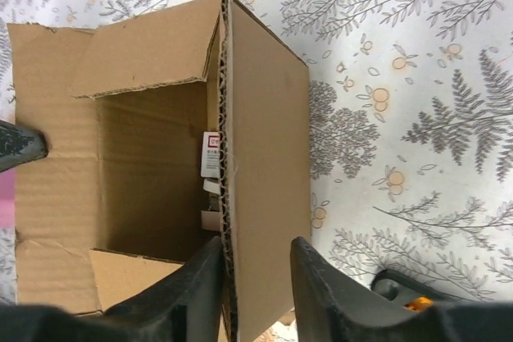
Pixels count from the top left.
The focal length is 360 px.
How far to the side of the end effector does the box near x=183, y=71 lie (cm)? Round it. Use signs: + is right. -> -3
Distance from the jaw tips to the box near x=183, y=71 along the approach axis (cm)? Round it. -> 7
